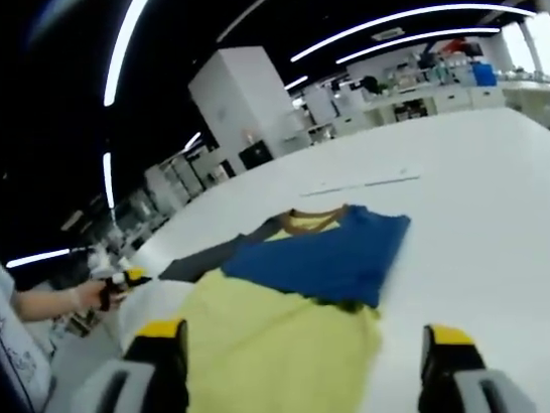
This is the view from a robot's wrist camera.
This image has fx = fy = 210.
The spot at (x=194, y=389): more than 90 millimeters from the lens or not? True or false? True
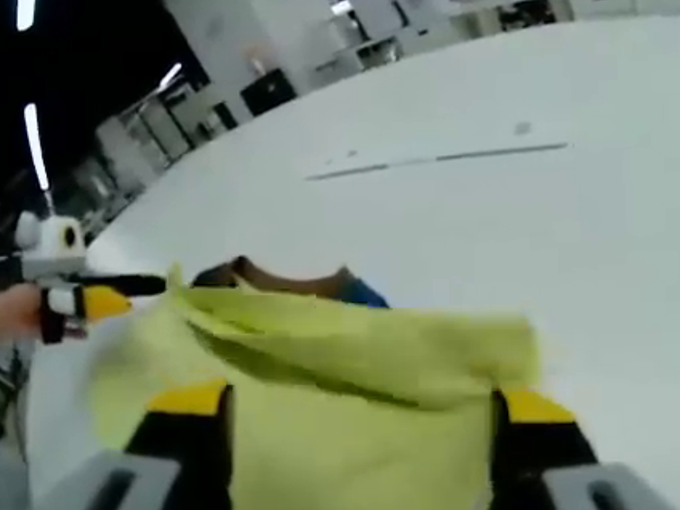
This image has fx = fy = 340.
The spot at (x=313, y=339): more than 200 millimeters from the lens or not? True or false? False
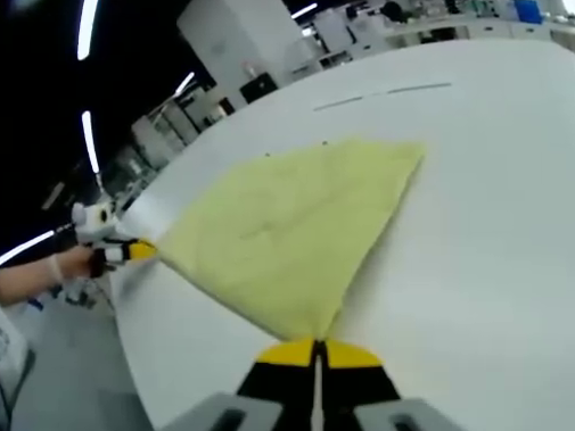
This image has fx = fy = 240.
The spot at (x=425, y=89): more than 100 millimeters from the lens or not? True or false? True
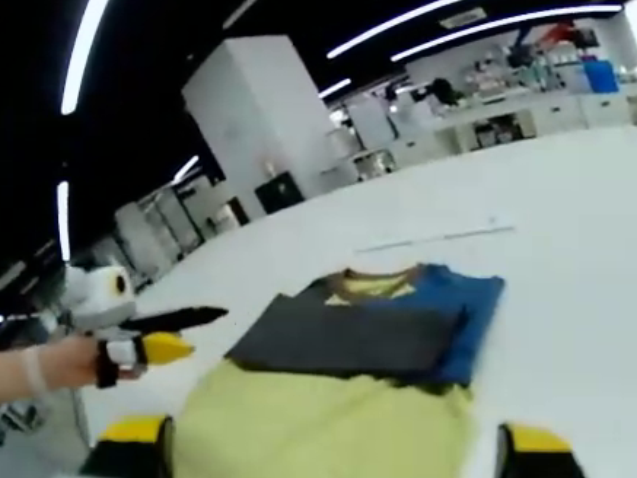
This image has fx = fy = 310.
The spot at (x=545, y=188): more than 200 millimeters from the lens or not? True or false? True
